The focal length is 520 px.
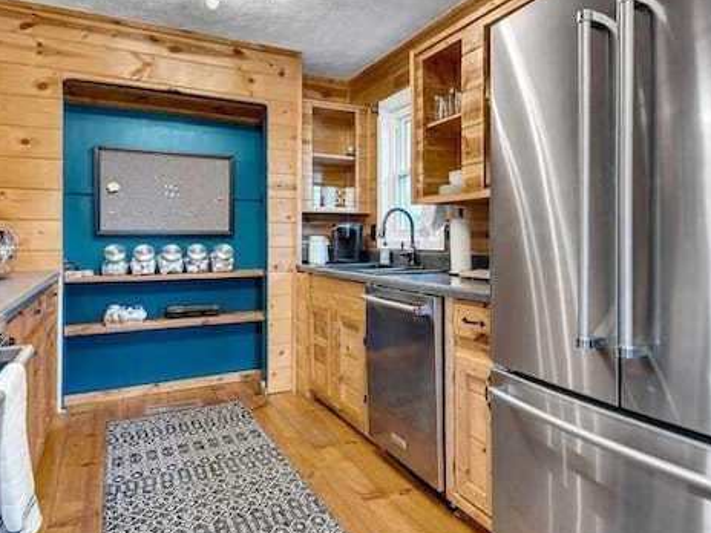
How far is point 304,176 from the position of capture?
390 cm

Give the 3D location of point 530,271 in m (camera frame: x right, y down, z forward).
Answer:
(0.47, 0.01, 1.38)

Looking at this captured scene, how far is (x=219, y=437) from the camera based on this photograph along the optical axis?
2.83 meters

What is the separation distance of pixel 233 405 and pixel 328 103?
7.62ft

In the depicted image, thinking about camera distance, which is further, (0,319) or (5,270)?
(5,270)

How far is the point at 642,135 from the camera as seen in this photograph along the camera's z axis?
3.46 feet

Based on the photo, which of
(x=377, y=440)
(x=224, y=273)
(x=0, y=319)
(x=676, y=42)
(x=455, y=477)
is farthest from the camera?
(x=224, y=273)

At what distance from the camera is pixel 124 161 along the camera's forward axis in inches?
135

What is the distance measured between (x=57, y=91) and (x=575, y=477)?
3.28 m

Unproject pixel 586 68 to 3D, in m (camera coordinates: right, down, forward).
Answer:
(0.52, -0.45, 1.14)

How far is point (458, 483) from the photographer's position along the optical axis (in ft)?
6.52

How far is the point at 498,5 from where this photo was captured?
2198 millimetres

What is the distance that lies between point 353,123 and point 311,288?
151 cm

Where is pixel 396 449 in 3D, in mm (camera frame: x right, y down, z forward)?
(187, 835, 2398)

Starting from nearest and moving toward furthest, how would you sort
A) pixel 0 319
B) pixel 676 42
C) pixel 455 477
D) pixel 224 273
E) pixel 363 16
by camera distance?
pixel 676 42, pixel 0 319, pixel 455 477, pixel 363 16, pixel 224 273

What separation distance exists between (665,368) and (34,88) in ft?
11.1

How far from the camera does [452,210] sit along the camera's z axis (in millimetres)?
3037

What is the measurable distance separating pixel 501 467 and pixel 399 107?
2772 mm

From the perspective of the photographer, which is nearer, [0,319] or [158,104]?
[0,319]

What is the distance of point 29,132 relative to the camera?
9.82ft

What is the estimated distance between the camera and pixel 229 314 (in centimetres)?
369

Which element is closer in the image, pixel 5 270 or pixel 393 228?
pixel 5 270

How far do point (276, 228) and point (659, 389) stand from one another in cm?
286
